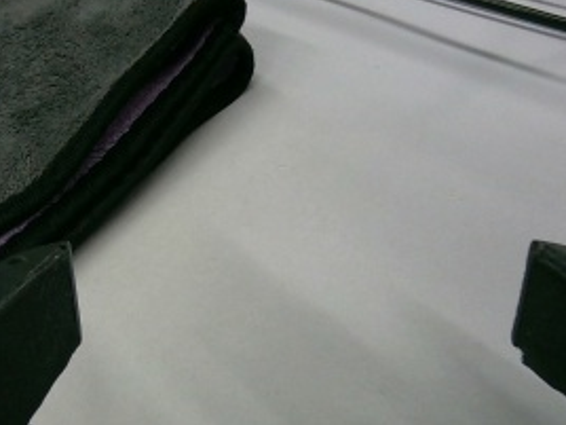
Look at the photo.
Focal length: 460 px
Is the spot at pixel (210, 349) more remote from the camera than the spot at pixel (558, 108)? Write 1 for yes and 0 for no. -> 0
Now determine: the spot at pixel (104, 185) or the spot at pixel (543, 316), which is farther from the camera? -> spot at pixel (104, 185)
0.07 m — is the spot at pixel (140, 43) closer than that to the camera? Write 1 for yes and 0 for no. -> 0
What distance is the spot at pixel (87, 94) from the camera at in m? No need to be exact. -> 0.16
how far away is the spot at pixel (543, 316) from the spot at pixel (87, 94)
[m] No need to be exact. -> 0.15
Say the depth of the spot at pixel (357, 39). [m] No need to be exact. -> 0.20
